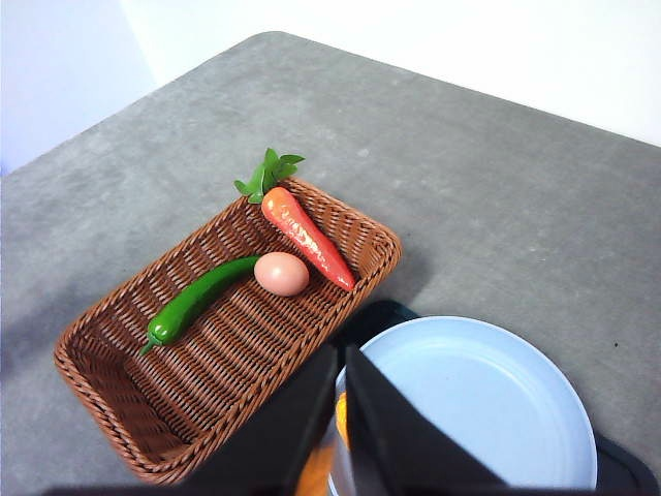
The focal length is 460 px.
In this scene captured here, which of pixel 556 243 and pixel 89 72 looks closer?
pixel 556 243

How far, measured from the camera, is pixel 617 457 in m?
0.351

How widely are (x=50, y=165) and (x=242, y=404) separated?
0.592m

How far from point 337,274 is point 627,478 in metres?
0.284

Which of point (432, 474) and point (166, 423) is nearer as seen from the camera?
point (432, 474)

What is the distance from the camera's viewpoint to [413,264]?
50.9 centimetres

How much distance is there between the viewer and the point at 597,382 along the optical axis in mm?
398

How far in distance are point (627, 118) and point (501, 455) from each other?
0.455 metres

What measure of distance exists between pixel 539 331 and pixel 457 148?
0.943 feet

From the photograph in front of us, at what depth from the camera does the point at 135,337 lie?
467 millimetres

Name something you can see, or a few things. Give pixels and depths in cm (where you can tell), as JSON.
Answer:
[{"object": "green pepper", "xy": [197, 300], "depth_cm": 46.6}, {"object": "corn", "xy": [343, 416]}]

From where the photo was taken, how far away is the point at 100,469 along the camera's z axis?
1.328 ft

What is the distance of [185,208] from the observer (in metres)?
0.624

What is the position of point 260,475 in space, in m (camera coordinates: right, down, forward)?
(-0.011, 0.033, 0.066)

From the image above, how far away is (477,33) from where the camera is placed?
25.75 inches

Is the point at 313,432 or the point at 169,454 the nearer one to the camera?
the point at 313,432

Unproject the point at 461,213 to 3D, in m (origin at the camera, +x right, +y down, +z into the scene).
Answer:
(0.144, -0.039, 0.549)

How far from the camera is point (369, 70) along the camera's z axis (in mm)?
798
